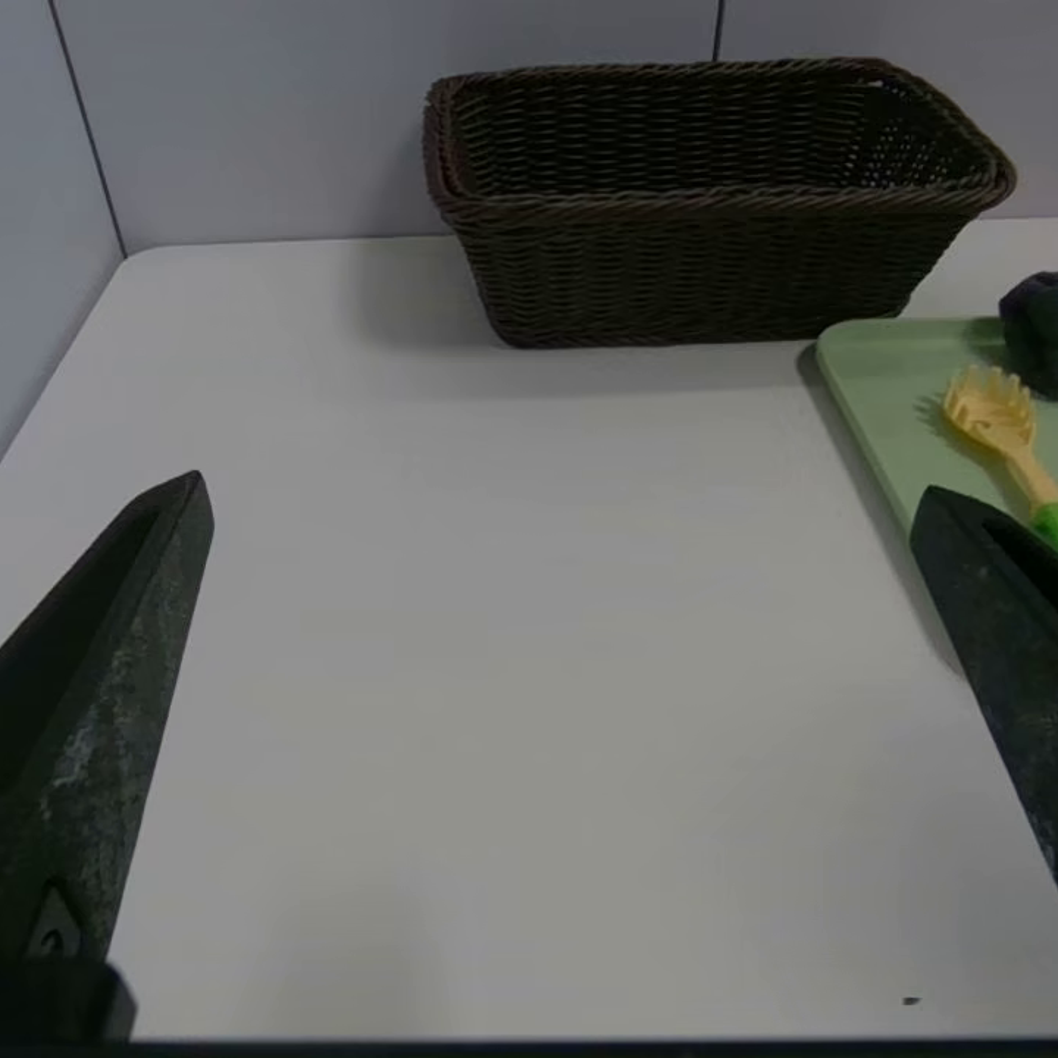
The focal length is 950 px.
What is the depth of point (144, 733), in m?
0.10
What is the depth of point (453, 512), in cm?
42.7
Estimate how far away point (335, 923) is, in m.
0.29
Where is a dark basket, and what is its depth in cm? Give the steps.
Pixel: (706, 200)
Edges: (440, 210), (1008, 193)
Apparent span = √((1008 − 440)² + (210 − 193)²) = 568 px
True span ≈ 26.9 cm
Depth = focal length × true span / apparent span = 950 × 26.9 / 568 = 45.0 cm
